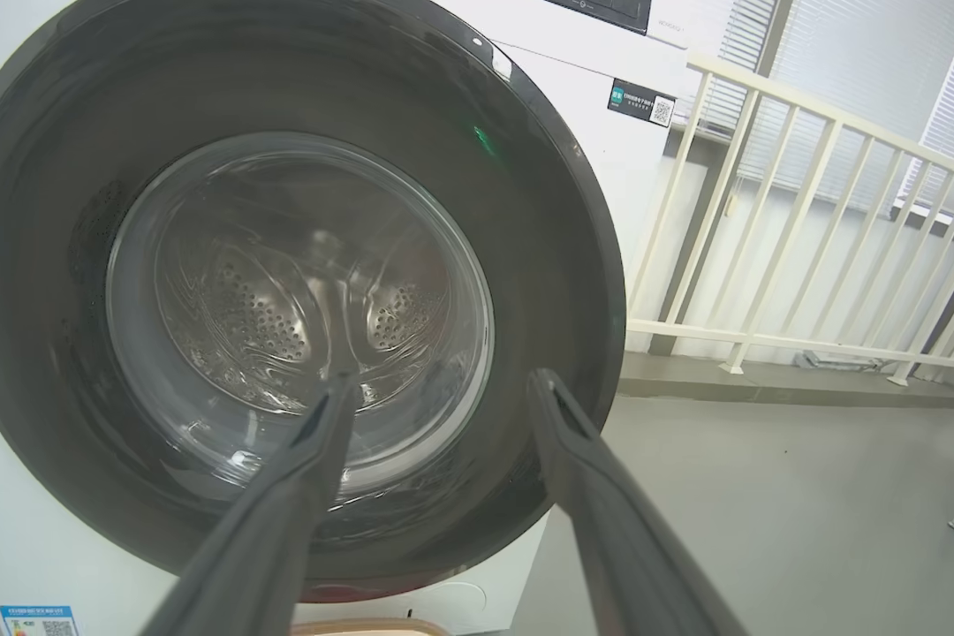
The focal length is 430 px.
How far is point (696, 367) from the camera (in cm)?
172.4
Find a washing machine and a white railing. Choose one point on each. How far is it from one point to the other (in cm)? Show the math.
Washing machine: at (246, 195), depth ≈ 34.3 cm
White railing: at (893, 341), depth ≈ 196.4 cm
Offset in the image plane ≈ 223.8 cm
Depth offset = 196.4 - 34.3 = 162.1 cm
Distance = √(offset in the image plane² + depth offset²) = √(223.8² + 162.1²) = 276.3 cm
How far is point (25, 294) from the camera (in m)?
0.291
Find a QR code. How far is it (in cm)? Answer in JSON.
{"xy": [662, 104], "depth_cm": 37.4}
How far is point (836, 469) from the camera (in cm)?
128.1
